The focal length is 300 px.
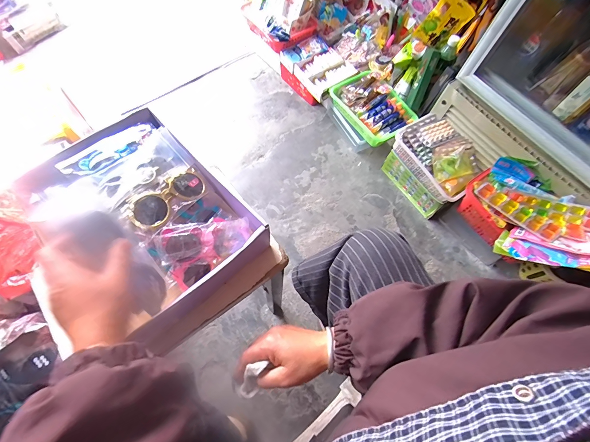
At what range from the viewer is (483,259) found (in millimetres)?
941

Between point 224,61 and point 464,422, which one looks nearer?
point 464,422

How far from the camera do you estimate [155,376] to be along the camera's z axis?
0.880 ft

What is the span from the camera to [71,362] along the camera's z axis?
0.257 meters

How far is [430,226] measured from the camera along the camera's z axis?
97.8 cm

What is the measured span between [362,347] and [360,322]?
27mm

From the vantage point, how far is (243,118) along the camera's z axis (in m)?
1.140

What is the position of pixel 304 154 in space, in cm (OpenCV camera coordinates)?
(3.6, -23.9, 108.6)

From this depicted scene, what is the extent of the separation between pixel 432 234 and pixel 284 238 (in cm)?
47.6

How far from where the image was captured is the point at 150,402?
0.255 m

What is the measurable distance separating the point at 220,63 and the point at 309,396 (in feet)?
4.217

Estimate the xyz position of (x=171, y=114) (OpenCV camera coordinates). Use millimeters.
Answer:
(-474, -407, 1155)

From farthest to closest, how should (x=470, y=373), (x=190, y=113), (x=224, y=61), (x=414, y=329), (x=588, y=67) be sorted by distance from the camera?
(x=224, y=61), (x=190, y=113), (x=588, y=67), (x=414, y=329), (x=470, y=373)

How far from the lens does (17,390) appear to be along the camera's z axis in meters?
0.478

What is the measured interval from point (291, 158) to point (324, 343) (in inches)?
30.93

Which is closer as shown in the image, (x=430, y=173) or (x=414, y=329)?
(x=414, y=329)

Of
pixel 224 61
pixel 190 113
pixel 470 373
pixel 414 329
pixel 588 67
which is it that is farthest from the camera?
pixel 224 61

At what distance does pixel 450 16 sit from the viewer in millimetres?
866

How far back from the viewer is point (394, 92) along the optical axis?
106.2 centimetres

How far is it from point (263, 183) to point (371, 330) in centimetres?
74.6

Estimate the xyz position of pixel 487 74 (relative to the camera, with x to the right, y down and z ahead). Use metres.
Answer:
(0.539, -0.412, 0.844)

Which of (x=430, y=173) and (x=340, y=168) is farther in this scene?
(x=340, y=168)

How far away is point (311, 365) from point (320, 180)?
74.2 cm
